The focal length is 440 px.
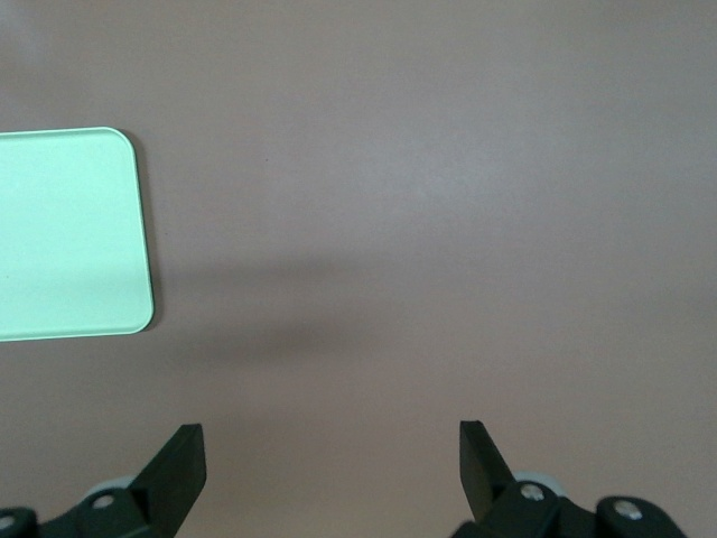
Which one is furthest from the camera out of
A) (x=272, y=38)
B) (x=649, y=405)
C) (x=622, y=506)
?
(x=649, y=405)

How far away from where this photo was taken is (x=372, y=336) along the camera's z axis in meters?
0.579

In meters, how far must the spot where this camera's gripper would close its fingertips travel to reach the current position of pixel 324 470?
0.493

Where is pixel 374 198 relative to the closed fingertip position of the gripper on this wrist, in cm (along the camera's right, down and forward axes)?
(2.8, -15.2, 39.2)

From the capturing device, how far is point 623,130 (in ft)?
1.783

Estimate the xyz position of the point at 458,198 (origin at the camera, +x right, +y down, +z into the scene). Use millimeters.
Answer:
(125, -92, 555)

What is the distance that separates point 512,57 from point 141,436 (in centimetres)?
70.1

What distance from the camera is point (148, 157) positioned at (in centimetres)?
55.0

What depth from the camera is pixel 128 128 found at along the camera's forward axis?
54.6 cm

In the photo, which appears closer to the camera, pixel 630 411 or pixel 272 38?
pixel 272 38

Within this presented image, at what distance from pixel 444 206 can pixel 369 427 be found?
315 millimetres

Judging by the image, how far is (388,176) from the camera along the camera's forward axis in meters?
0.552

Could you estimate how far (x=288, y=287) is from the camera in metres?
0.571

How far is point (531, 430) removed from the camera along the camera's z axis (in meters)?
0.595

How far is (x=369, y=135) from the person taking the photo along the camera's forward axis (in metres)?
0.546

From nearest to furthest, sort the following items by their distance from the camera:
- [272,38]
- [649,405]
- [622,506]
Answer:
1. [622,506]
2. [272,38]
3. [649,405]

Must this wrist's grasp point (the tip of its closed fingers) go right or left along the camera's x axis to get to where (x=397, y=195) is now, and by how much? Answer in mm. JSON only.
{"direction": "right", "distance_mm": 57}

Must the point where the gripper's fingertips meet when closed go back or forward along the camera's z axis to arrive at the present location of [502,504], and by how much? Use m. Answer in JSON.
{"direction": "back", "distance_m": 0.063}

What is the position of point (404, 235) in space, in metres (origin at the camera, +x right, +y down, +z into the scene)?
(0.057, -0.045, 0.562)

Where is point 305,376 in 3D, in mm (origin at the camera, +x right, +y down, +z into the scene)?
(-76, 142, 586)

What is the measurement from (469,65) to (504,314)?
1.049 feet

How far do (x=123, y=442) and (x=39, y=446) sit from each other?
0.118 meters

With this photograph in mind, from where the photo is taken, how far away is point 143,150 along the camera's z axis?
1.802 ft

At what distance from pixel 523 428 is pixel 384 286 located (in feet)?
0.910

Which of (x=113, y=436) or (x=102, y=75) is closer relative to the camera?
(x=102, y=75)

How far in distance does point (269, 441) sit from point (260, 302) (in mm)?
196

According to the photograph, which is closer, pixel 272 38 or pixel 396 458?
pixel 272 38
